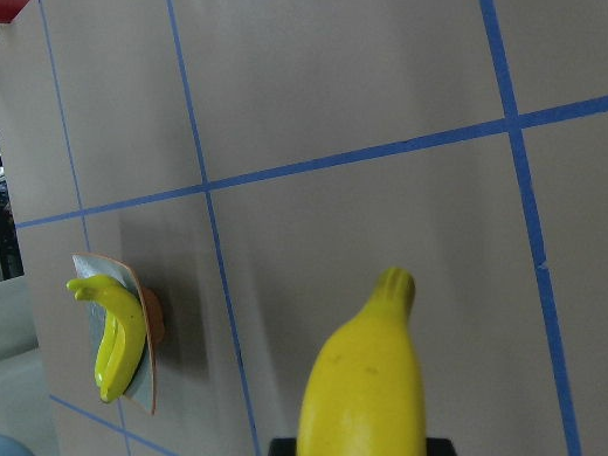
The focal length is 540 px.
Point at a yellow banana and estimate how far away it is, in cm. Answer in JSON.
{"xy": [364, 402], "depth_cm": 14.2}
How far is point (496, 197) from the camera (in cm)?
40.3
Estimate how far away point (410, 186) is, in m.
0.456
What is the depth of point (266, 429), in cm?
65.3
